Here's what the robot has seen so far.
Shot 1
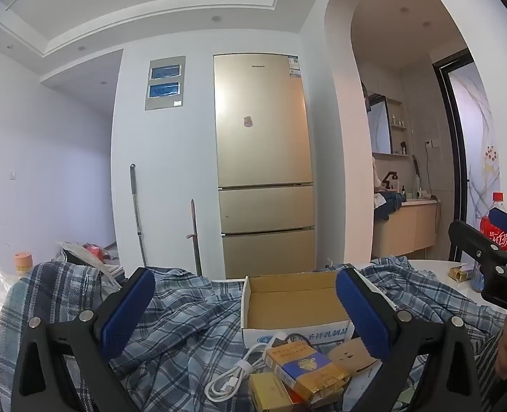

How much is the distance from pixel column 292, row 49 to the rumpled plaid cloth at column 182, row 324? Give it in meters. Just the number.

2.19

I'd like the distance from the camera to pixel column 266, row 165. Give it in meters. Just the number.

1.16

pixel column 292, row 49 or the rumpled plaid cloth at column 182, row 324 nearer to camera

rumpled plaid cloth at column 182, row 324

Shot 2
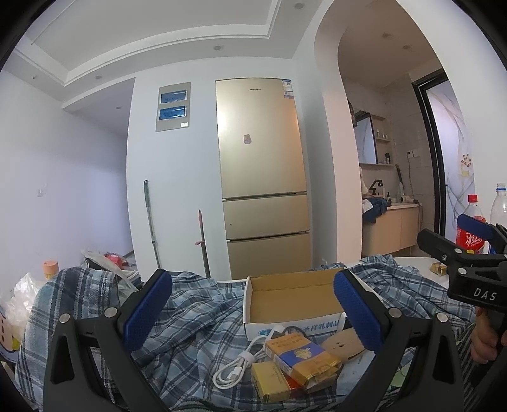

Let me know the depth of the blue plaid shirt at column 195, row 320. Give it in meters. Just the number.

0.29

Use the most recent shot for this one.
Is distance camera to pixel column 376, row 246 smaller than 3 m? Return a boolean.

true

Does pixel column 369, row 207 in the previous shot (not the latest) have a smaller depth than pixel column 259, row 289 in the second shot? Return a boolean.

false

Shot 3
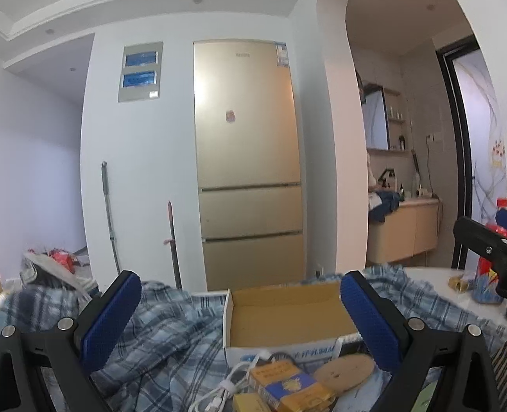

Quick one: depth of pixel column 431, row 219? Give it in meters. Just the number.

1.52

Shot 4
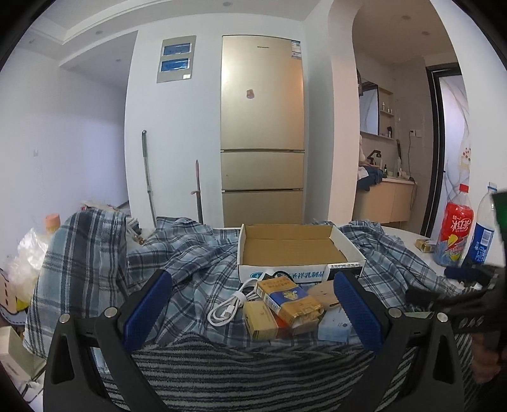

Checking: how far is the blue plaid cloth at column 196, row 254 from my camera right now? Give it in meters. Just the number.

0.39

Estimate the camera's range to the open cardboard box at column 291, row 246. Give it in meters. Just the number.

0.47

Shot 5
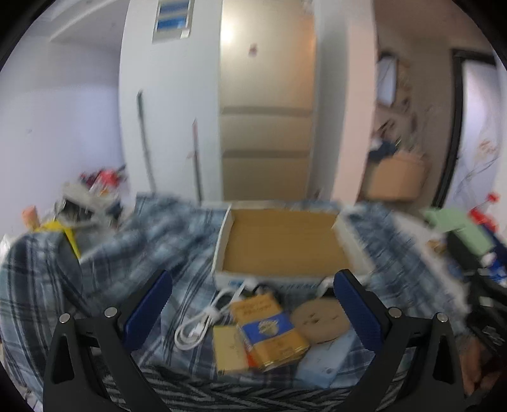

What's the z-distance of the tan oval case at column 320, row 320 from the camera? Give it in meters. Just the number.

0.20

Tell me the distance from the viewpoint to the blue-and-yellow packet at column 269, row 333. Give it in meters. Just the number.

0.18

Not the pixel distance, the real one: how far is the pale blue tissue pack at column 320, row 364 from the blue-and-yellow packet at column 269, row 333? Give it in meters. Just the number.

0.07

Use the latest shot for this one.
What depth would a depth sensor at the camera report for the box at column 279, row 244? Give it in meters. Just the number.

0.37

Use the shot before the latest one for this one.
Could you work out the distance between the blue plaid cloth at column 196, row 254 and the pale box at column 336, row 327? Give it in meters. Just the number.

0.30

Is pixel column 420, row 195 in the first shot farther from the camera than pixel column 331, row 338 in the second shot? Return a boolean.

true

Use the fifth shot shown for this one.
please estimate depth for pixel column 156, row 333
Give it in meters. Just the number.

0.20

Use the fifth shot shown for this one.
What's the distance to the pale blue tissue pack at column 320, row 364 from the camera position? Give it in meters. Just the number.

0.15

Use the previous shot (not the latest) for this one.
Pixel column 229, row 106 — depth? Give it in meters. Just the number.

1.03

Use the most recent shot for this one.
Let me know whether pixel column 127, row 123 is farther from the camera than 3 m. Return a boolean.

false

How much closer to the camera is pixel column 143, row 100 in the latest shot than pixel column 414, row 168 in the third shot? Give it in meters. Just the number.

0.73

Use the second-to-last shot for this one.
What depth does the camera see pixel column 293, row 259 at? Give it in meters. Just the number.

0.41

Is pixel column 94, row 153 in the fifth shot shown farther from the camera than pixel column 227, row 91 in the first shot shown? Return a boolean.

true

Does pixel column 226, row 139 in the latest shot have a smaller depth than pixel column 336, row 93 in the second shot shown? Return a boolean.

true

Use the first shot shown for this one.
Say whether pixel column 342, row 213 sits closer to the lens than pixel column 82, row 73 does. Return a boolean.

true

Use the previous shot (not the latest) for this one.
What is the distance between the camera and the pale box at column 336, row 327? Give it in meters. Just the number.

0.20

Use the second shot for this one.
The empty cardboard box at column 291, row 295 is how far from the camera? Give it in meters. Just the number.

0.41

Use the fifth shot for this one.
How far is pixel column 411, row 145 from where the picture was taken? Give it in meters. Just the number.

1.42

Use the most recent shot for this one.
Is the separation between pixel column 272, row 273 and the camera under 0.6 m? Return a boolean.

true

